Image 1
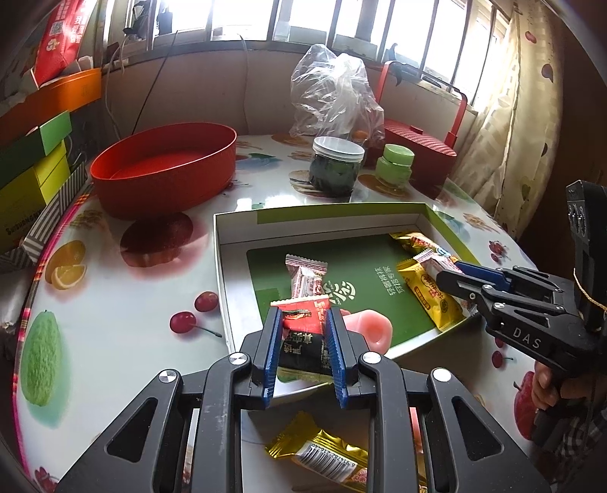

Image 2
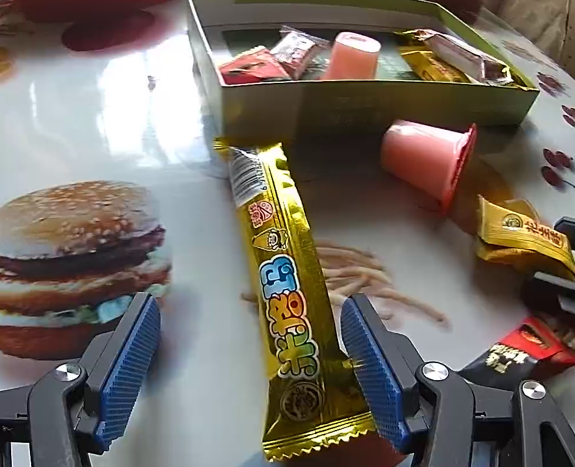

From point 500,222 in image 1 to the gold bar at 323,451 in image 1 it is 71.5cm.
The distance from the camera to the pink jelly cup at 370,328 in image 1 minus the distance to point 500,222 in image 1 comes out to -36.6cm.
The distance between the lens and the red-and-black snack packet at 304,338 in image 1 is 11.0cm.
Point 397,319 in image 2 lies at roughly 14.0cm from the camera.
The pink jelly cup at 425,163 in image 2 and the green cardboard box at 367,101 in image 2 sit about 4.7cm from each other.
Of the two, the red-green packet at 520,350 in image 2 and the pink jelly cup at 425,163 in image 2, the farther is the pink jelly cup.
